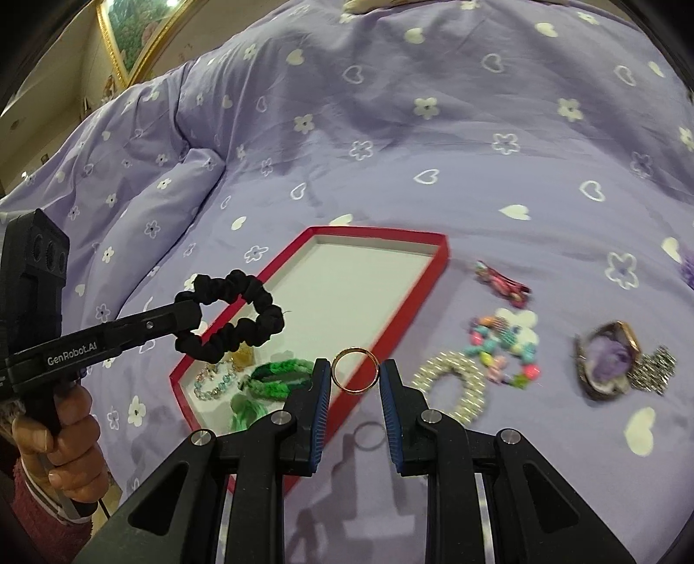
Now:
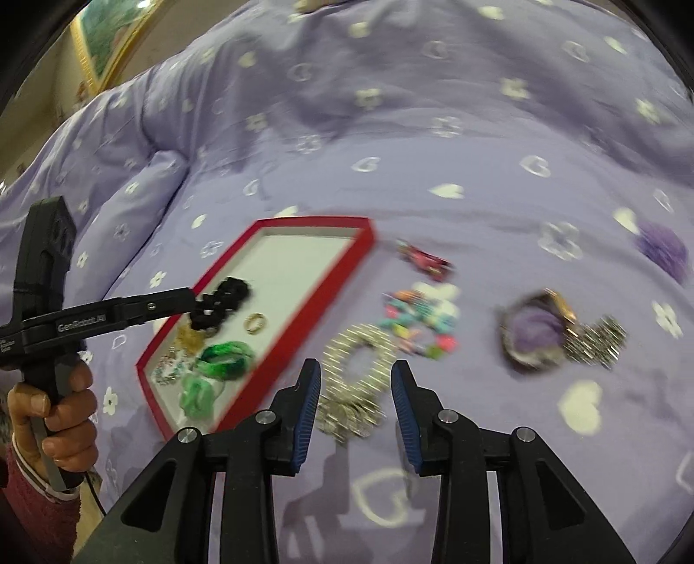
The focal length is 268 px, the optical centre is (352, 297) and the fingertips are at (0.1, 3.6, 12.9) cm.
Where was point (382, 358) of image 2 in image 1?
[474, 388]
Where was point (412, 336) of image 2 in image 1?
[499, 365]
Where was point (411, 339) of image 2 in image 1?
[498, 367]
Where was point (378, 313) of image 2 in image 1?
[464, 339]
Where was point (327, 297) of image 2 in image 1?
[408, 319]
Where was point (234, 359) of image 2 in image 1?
[299, 379]
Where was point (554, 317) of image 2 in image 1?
[622, 347]
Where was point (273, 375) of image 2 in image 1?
[351, 400]
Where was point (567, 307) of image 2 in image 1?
[633, 338]
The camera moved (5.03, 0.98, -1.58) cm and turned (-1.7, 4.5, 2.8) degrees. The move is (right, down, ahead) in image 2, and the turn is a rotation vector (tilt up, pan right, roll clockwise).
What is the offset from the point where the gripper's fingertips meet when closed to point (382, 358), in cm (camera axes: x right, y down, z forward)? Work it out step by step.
In image 1: (474, 388)
Lens distortion: too large to triangulate
Depth by eye ≈ 18.6 cm
Right of the camera = (x − centre x) × depth / focal length = (382 − 352) × 18.6 / 268 = 2.1 cm
Down from the camera = (y − centre y) × depth / focal length = (358 − 297) × 18.6 / 268 = 4.2 cm
Offset = (right, down, depth) − fingertips = (2.1, 4.2, 18.6) − (0.1, 3.6, 12.9) = (2.0, 0.6, 5.7) cm
Is that point where the fingertips would close? no
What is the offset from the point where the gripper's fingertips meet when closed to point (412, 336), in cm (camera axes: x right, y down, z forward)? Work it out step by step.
In image 1: (499, 365)
Lens distortion: too large to triangulate
Depth by eye ≈ 19.6 cm
Right of the camera = (x − centre x) × depth / focal length = (412 − 352) × 19.6 / 268 = 4.4 cm
Down from the camera = (y − centre y) × depth / focal length = (336 − 297) × 19.6 / 268 = 2.9 cm
Offset = (right, down, depth) − fingertips = (4.4, 2.9, 19.6) − (0.1, 3.6, 12.9) = (4.3, -0.7, 6.7) cm
Is that point where the fingertips would close? no
